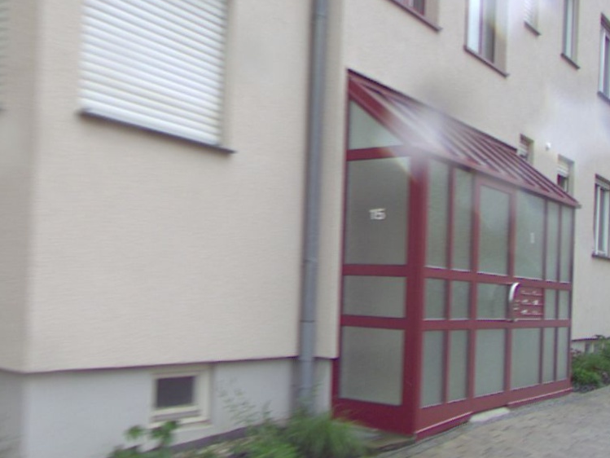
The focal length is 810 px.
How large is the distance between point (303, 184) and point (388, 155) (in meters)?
0.73

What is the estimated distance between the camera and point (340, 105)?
717cm

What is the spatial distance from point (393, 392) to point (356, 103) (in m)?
2.42

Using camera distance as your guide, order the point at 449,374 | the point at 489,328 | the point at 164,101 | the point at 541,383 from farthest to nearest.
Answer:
1. the point at 541,383
2. the point at 489,328
3. the point at 449,374
4. the point at 164,101

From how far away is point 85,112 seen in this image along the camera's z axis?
486 centimetres

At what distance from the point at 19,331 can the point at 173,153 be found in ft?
5.65

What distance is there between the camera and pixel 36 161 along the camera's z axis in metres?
4.50

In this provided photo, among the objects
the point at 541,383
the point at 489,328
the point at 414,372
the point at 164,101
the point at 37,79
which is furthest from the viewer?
the point at 541,383

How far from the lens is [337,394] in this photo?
7070mm

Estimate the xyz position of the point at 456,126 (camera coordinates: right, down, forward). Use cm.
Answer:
(141, -95, 856)

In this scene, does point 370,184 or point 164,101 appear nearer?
point 164,101

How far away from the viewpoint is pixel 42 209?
455cm

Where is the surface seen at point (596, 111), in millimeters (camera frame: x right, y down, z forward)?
(4732, -1878, 15370)

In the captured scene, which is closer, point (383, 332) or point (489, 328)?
point (383, 332)

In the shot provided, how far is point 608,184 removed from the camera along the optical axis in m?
17.0

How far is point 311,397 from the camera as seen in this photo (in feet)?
22.7

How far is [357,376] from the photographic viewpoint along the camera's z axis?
7.03 m

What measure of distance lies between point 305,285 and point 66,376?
2758 mm

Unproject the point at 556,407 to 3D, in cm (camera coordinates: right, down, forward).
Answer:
(237, 169, 862)

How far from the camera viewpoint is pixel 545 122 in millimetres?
12830

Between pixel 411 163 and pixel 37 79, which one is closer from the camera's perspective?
pixel 37 79

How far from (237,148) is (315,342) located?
1.79 m

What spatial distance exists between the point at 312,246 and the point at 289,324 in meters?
0.66
